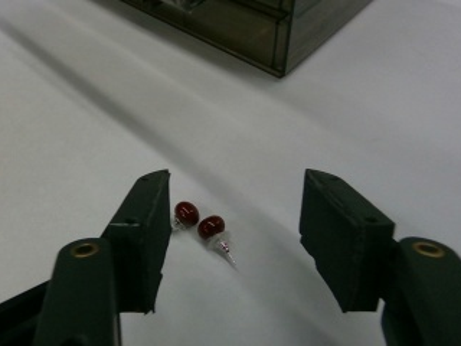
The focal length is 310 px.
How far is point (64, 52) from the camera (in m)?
0.217
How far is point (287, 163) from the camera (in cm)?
14.7
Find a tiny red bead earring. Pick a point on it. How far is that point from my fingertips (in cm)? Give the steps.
Where the fingertips would meet: pixel (234, 191), depth ≈ 11.2 cm
Tiny red bead earring: pixel (211, 227), depth ≈ 12.5 cm
Ahead = object depth - fingertip depth = 12.5 - 11.2 = 1.3 cm
Right of the fingertips ≈ -0.8 cm
Down from the fingertips ≈ 1.5 cm
Straight-line distance = √(ahead² + right² + down²) = √(1.3² + (-0.8)² + 1.5²) = 2.1 cm
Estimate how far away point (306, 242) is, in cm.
10.8
